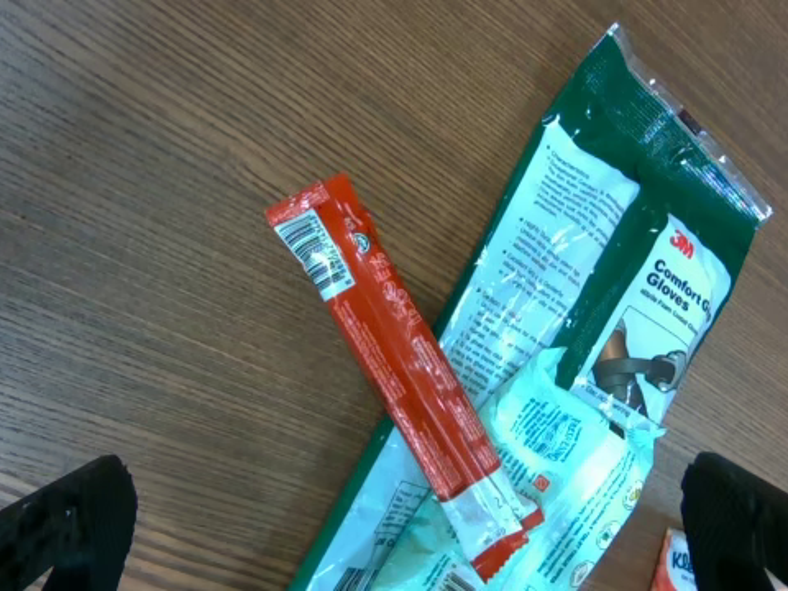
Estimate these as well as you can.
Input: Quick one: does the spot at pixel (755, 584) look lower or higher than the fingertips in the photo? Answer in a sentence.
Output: The spot at pixel (755, 584) is lower in the photo.
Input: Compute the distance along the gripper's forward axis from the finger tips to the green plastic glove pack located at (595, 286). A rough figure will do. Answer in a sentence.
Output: Moving straight along its axis, the tool tip reaches the level of the green plastic glove pack located at (595, 286) after 0.14 metres.
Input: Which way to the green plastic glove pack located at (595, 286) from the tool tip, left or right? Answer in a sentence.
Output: Compared with the jaws, the green plastic glove pack located at (595, 286) is off to the right.
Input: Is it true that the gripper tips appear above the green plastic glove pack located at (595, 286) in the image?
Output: No.
